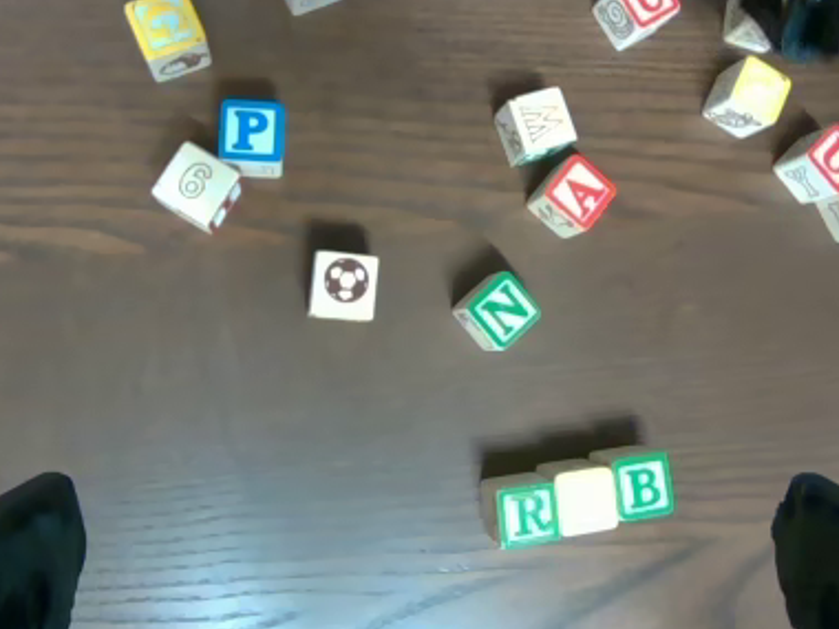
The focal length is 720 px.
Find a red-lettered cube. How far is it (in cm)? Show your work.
Position in the image: (577, 193)
Endpoints: (548, 226), (598, 170)
Size in pixels = sqrt((598 - 548)^2 + (226 - 170)^2) = 75 px
Physical size: about 3.8 cm
Depth = focal length * physical size / size in pixels = 720 * 3.8 / 75 = 36.5 cm
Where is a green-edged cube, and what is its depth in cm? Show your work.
Position in the image: (641, 464)
Endpoints: (628, 446), (638, 520)
Size in pixels = sqrt((638 - 628)^2 + (520 - 446)^2) = 75 px
Physical size: about 3.6 cm
Depth = focal length * physical size / size in pixels = 720 * 3.6 / 75 = 34.6 cm
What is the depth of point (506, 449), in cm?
37.5
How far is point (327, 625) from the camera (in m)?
0.348
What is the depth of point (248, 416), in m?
0.353
